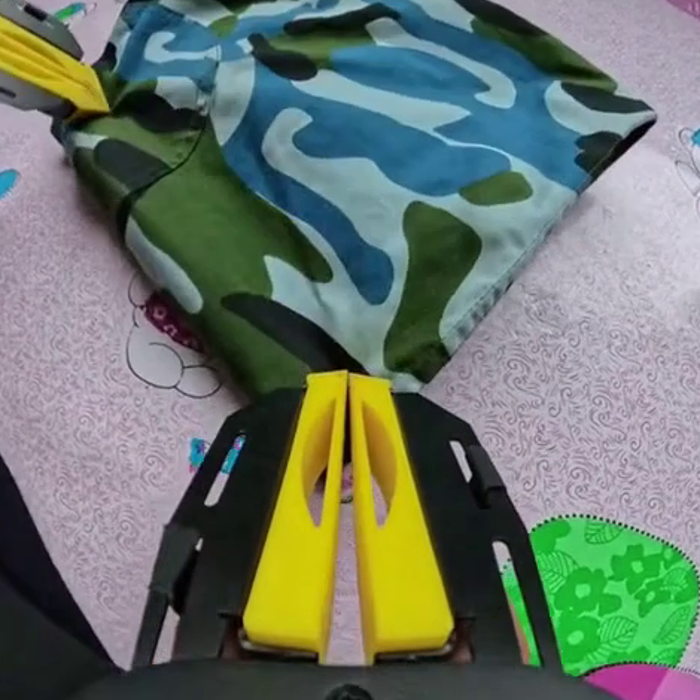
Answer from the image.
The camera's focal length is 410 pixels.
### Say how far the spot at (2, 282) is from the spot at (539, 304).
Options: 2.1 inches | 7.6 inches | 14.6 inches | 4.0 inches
14.6 inches

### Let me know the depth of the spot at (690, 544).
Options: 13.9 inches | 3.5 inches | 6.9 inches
6.9 inches

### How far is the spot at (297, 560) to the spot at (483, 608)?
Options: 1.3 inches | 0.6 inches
1.3 inches

